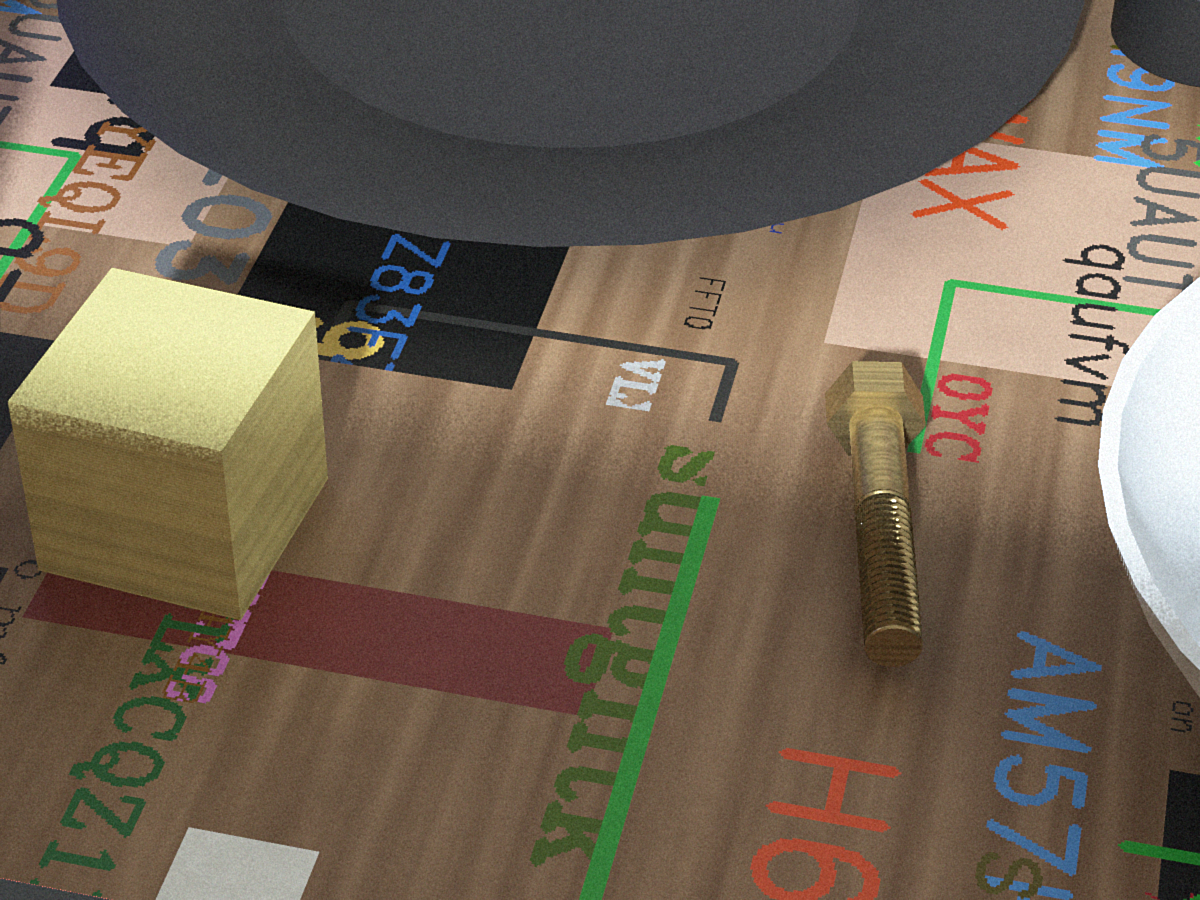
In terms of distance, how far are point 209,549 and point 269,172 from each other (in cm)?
11.1

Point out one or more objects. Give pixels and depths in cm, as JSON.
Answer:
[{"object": "cube", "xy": [172, 441], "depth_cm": 43.1}]

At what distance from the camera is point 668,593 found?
0.46 metres

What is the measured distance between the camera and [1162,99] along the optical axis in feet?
1.89

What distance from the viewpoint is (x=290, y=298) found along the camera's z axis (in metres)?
0.52

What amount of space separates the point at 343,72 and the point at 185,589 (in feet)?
0.53

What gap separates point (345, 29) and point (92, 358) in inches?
6.47

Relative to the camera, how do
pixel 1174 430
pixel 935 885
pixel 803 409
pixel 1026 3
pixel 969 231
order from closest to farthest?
pixel 935 885, pixel 1174 430, pixel 803 409, pixel 969 231, pixel 1026 3

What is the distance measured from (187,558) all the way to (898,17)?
0.740ft

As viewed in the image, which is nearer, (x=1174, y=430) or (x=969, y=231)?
(x=1174, y=430)

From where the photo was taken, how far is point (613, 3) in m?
0.60

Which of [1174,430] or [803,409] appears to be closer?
[1174,430]

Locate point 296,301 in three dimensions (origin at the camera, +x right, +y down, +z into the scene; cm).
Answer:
(-6.0, -2.9, 52.0)

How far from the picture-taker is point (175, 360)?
446 mm

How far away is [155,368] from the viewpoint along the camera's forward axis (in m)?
0.44

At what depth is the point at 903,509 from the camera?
46.0 cm

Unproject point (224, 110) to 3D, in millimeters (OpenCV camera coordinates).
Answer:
(-78, -70, 549)

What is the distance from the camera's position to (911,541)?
455 millimetres
